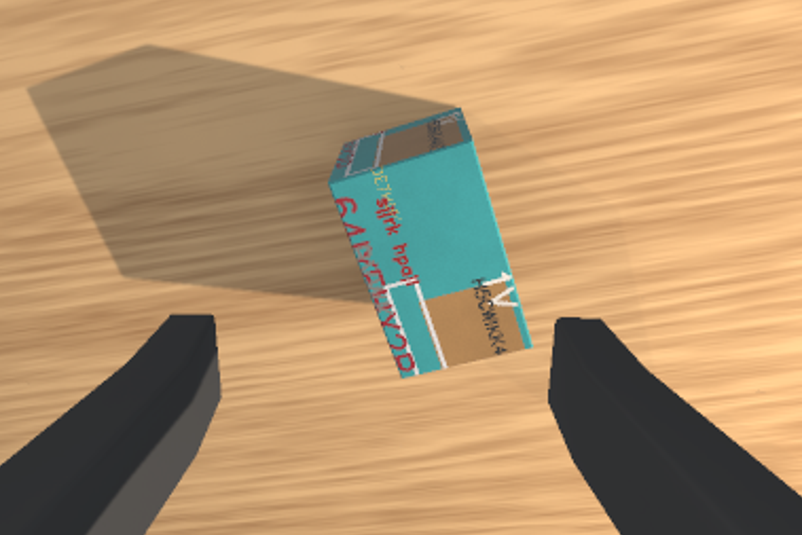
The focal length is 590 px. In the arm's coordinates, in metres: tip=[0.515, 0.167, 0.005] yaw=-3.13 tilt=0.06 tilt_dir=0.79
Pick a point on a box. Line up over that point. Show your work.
Box: at (428, 244)
Where the gripper would land: (394, 210)
Gap right in the picture ≈ 0.012 m
Gap up in the picture ≈ -0.012 m
Picture right, in the arm's axes = (cos(yaw), sin(yaw)) = (cos(-3.13), sin(-3.13)) = (-1.000, -0.012)
Picture up, in the arm's axes = (-sin(yaw), cos(yaw)) = (0.012, -1.000)
Move = gap right * picture right + gap up * picture up = 0.012 * (-1.000, -0.012) + (-0.012) * (0.012, -1.000) = (-0.012, 0.012) m
New position = tip + move = (0.515, 0.167) + (-0.012, 0.012) = (0.503, 0.179) m
Length of the move = sqrt((-0.012)^2 + 0.012^2) = 0.017 m
Lined up before the move (within 0.02 m)? 0.017 < 0.02, so yes
